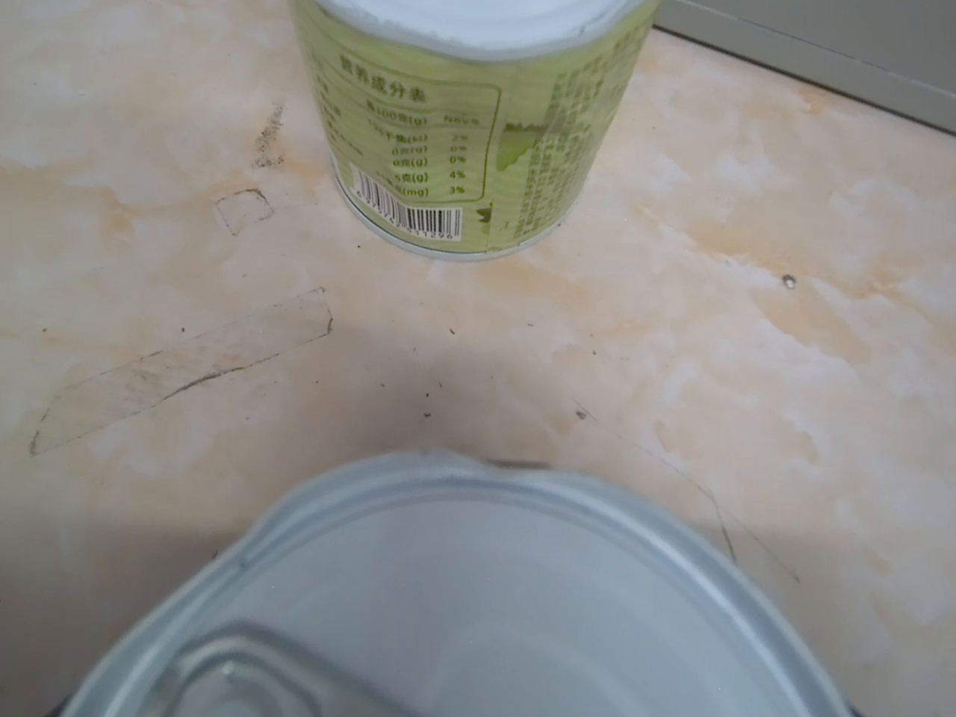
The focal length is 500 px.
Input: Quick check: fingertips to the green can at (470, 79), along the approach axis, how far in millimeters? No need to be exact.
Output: 24mm from the fingertips.
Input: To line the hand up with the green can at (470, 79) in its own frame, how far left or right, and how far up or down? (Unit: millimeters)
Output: In the tool frame, pointing the fingers straight at the green can at (470, 79) calls for a shift of 4mm to the right and 83mm up.
